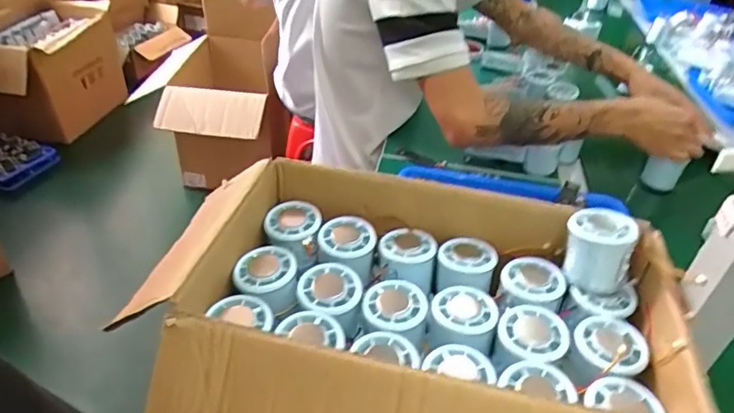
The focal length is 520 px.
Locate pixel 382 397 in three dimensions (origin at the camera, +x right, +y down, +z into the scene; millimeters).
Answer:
(10, 128, 348)

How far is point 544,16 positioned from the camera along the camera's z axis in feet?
3.61

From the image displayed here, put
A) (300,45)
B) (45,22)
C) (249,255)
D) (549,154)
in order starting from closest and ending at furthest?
(249,255)
(549,154)
(300,45)
(45,22)

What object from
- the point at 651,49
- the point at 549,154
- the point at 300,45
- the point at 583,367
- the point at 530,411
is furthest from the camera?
the point at 651,49

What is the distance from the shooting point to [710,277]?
0.39 m

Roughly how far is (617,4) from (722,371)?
162.5 centimetres

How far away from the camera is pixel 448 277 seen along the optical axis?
0.51 metres

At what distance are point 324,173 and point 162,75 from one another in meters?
1.83

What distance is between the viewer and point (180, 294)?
0.39m

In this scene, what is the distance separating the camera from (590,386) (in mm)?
402

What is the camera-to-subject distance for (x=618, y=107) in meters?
0.82

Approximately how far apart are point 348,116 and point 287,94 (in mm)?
494

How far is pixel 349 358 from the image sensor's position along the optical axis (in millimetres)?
351

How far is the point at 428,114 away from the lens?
924 mm

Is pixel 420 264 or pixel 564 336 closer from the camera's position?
pixel 564 336

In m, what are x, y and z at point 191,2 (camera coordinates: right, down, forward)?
(-0.876, -1.020, 2.592)

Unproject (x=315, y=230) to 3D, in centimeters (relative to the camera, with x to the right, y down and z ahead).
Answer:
(-5.2, 2.5, 52.4)

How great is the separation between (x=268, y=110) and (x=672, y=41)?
1.24m

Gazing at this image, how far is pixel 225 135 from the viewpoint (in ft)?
5.55

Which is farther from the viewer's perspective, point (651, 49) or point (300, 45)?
point (651, 49)

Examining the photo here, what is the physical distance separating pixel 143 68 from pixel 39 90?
1.863ft

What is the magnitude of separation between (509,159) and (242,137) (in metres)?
1.06

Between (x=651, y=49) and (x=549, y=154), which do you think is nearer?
(x=549, y=154)
